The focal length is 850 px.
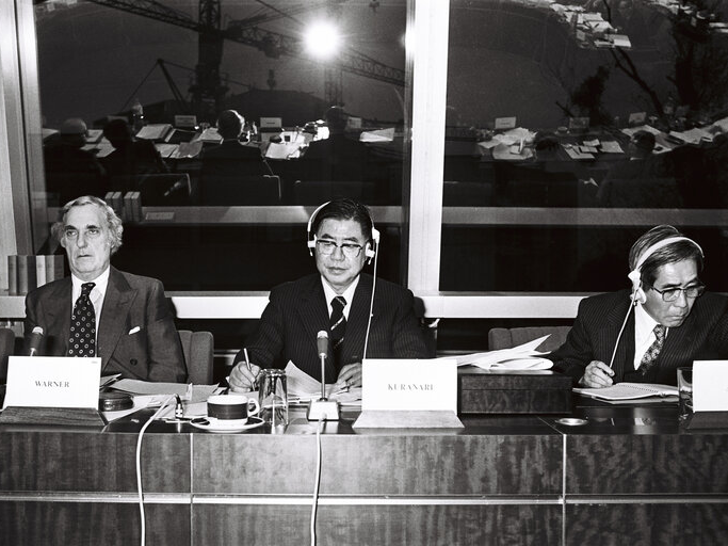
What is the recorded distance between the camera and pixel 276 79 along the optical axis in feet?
15.6

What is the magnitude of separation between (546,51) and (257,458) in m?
3.27

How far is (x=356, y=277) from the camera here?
2.94 meters

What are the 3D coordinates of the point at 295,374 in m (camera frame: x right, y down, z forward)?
(-0.20, 0.29, 2.46)

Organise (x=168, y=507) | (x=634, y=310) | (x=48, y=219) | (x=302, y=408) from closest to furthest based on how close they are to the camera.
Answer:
(x=168, y=507) < (x=302, y=408) < (x=634, y=310) < (x=48, y=219)

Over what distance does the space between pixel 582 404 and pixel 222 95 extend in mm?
3225

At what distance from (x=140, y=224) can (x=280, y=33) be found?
131 centimetres

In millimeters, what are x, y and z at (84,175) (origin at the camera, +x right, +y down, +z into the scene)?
(-1560, -545, 4744)

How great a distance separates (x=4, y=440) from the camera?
1.87 metres

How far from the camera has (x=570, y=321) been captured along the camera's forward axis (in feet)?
13.6

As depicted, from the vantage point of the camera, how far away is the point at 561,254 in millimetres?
4714

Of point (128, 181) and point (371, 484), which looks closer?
point (371, 484)

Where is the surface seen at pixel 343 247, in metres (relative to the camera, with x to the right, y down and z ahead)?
(-0.07, -0.08, 2.82)

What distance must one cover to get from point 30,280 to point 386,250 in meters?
1.77

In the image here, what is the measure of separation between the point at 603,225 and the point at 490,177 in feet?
2.38

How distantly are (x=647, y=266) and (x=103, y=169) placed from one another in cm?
330

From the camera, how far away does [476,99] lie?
170 inches

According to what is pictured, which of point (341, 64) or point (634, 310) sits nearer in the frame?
point (634, 310)

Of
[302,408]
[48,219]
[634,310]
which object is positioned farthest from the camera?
[48,219]

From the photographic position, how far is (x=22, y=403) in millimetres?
1966

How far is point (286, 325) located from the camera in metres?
2.90

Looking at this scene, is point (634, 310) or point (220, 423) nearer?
point (220, 423)

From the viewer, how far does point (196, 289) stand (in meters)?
4.78
